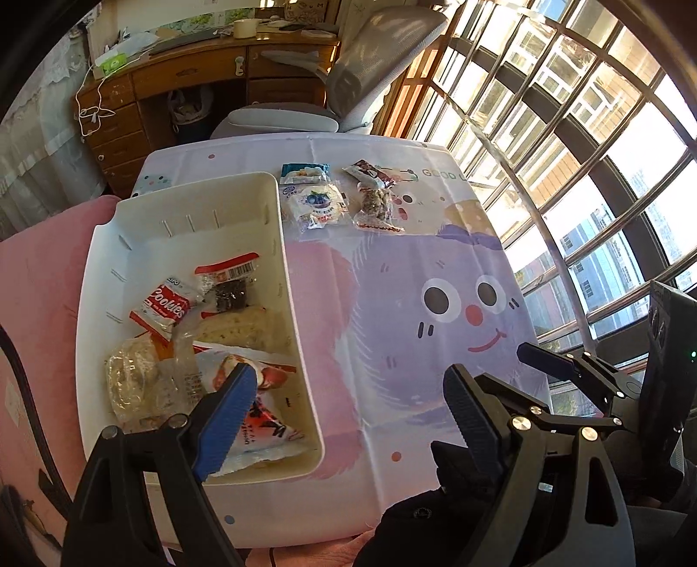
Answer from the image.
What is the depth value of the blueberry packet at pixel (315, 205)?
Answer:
Roughly 340 mm
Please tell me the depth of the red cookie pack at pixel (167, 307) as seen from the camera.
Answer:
Roughly 259 mm
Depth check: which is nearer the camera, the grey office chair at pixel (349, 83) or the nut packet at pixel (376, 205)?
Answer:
The nut packet
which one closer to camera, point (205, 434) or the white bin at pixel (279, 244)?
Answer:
Point (205, 434)
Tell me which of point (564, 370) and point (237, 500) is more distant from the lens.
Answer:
Point (237, 500)
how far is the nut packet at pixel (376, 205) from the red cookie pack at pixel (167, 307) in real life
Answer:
Roughly 308 mm
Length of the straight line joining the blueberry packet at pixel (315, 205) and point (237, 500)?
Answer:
Roughly 377 mm
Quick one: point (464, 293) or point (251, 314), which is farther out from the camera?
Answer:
Point (464, 293)
